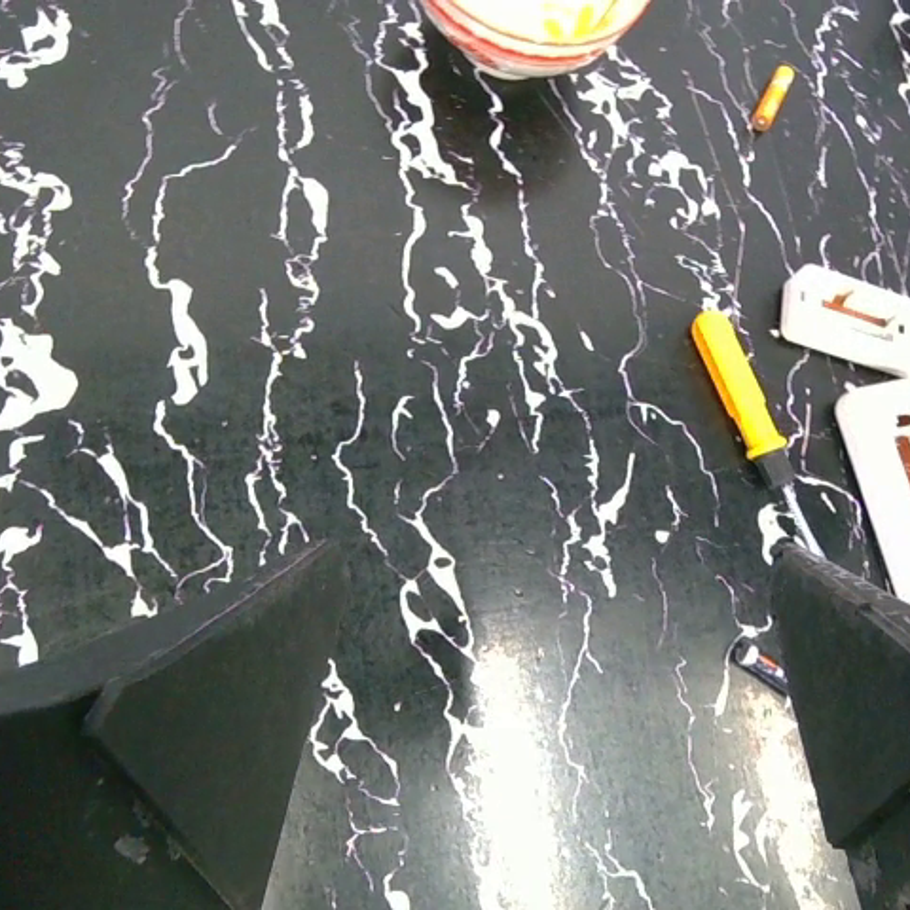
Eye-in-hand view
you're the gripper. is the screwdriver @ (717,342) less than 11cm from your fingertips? no
